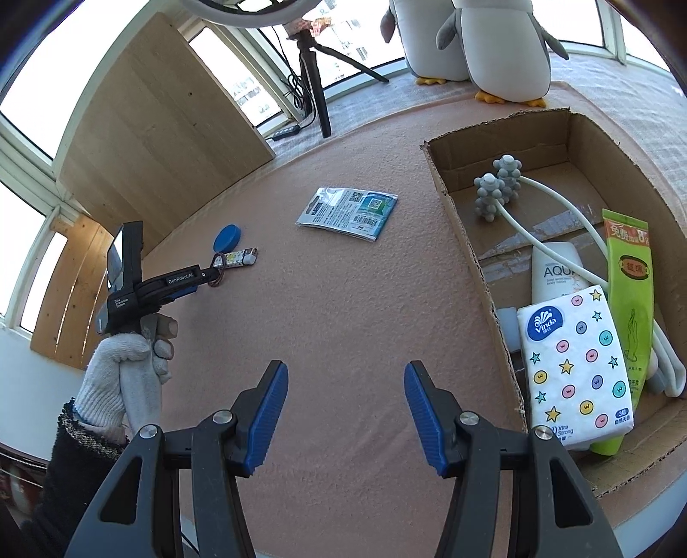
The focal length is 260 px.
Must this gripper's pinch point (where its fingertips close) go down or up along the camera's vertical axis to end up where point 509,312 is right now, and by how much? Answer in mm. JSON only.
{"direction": "up", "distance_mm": 27}

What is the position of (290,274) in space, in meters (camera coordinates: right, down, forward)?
(-0.059, -0.025, 0.279)

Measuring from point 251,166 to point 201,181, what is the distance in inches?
4.74

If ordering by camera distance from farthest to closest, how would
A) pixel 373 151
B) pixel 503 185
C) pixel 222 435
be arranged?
pixel 373 151 > pixel 503 185 > pixel 222 435

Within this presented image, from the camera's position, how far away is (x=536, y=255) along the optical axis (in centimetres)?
15.2

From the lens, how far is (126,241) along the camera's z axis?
211 millimetres

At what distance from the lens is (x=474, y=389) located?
0.158m

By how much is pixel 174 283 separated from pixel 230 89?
45.6 centimetres

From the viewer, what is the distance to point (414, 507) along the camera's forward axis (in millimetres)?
140

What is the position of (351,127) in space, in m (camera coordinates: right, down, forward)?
(0.011, -0.267, 0.355)

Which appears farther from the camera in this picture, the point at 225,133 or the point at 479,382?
the point at 225,133

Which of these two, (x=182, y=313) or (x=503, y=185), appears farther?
(x=182, y=313)

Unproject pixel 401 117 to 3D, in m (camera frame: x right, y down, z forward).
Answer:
(0.081, -0.258, 0.310)

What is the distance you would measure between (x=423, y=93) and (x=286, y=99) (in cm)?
26.0

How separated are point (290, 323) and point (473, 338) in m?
0.166

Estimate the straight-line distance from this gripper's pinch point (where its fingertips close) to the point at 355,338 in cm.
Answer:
8.7

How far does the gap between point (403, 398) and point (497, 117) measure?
1.113 feet

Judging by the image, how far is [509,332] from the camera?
144mm

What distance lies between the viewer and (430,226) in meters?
0.222

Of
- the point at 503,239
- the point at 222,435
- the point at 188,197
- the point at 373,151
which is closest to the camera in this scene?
the point at 222,435

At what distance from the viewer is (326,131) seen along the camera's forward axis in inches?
14.43

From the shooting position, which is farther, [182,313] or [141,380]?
[182,313]

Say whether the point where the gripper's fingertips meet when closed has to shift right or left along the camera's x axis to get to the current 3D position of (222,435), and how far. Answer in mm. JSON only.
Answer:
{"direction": "left", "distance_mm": 39}

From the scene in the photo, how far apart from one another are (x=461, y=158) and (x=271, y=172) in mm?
325

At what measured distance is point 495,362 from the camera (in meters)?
0.158

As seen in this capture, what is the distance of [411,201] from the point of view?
9.58 inches

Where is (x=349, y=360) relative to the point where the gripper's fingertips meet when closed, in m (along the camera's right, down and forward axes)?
(0.002, 0.014, 0.081)
